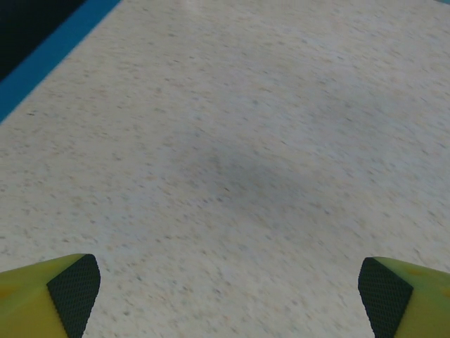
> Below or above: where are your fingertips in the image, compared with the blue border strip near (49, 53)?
The fingertips appear below the blue border strip near (49, 53) in the image.
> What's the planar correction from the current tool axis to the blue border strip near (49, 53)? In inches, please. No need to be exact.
Shift 9 inches to the left and 2 inches up.
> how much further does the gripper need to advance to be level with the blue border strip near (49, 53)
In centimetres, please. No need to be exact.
28 centimetres from the fingertips.
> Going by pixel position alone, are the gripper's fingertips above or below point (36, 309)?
In the photo, the gripper's fingertips are above point (36, 309).
